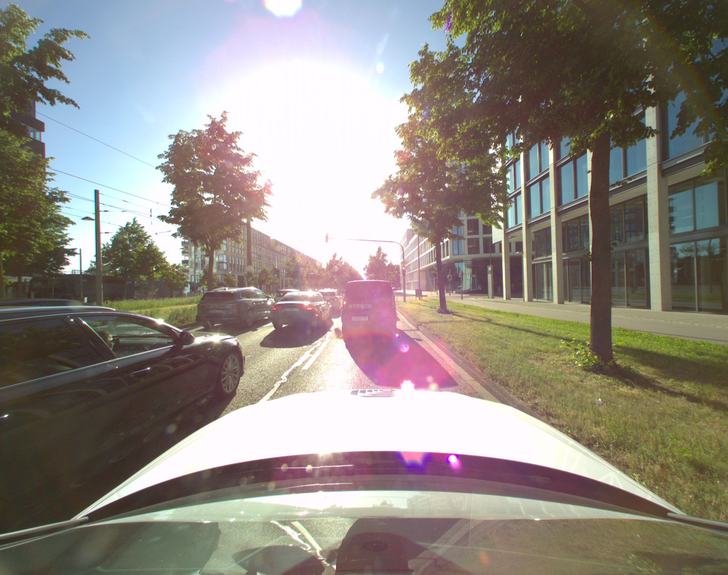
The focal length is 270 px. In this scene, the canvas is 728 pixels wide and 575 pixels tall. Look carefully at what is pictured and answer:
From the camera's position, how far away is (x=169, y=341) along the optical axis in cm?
283

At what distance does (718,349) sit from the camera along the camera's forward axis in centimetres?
622

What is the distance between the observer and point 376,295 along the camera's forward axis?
8.35 m

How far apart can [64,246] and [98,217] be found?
9.74 metres

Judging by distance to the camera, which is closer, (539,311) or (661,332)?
(661,332)

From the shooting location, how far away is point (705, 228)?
13374 mm

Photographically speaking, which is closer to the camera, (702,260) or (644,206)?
(702,260)

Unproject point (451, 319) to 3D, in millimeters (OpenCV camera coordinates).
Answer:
(3380, 1365, 11222)

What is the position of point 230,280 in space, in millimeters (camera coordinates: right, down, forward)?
(-30672, -1130, 60094)

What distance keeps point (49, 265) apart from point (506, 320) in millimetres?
39541

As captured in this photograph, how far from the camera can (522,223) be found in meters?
26.1

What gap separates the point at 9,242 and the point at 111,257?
21.7 m

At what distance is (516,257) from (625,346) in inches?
2008

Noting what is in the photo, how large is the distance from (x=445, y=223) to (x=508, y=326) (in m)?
5.63

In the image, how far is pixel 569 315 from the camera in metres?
13.7

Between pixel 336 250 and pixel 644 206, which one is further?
pixel 336 250

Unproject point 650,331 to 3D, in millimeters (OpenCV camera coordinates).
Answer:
(8885, 1425, 8613)

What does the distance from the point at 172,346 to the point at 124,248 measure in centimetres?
4189

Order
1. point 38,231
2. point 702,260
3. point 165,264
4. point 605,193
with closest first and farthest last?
point 605,193
point 702,260
point 38,231
point 165,264

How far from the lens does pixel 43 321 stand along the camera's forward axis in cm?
197

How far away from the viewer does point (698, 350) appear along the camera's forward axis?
5793 millimetres

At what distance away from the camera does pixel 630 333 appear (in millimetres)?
8114

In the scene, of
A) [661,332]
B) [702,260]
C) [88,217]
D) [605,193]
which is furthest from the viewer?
[88,217]
